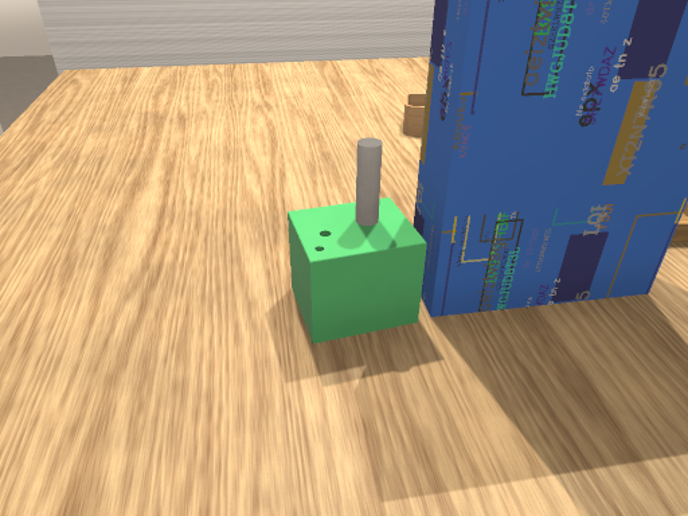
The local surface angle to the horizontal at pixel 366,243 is 0 degrees.
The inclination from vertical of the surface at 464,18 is 1 degree.
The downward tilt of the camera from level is 34 degrees.
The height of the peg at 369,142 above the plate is 2 in.
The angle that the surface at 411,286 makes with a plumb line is 0 degrees.
